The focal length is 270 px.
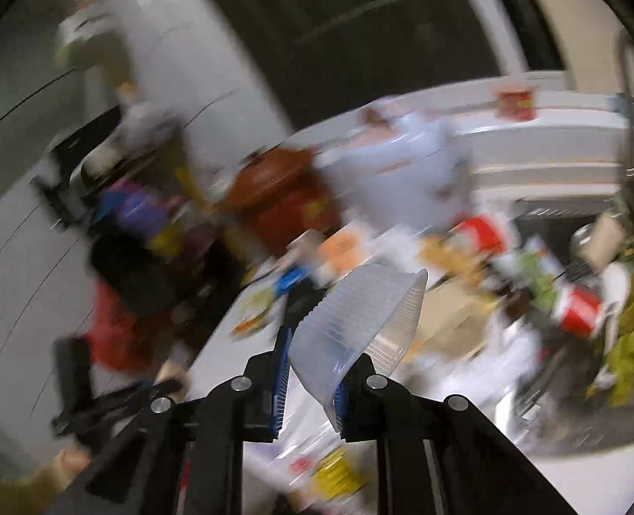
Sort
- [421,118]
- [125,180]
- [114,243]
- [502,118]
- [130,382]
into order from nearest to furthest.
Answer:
[421,118] → [502,118] → [114,243] → [125,180] → [130,382]

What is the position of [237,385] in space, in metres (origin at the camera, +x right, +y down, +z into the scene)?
(-0.025, 0.040, 0.074)

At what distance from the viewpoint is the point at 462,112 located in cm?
46.9

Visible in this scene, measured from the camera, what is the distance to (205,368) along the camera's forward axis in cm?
44.7

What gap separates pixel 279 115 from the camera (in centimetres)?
67.4

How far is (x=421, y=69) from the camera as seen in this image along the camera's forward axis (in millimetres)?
464

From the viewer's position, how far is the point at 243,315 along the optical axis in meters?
0.467

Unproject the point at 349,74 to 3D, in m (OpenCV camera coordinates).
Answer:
(0.083, -0.458, 0.543)

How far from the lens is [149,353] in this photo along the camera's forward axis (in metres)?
1.020

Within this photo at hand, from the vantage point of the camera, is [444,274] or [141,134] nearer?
[444,274]

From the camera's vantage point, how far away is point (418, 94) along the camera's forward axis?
0.494 metres

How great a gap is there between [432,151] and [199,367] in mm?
546

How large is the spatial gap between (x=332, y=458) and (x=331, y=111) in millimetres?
735

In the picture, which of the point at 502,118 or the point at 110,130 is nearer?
the point at 502,118

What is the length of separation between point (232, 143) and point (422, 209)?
1.866 ft

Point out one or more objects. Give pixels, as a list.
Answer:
- clear ribbed plastic container (363, 314)

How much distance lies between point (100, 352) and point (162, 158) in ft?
2.847

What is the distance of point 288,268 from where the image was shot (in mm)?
505
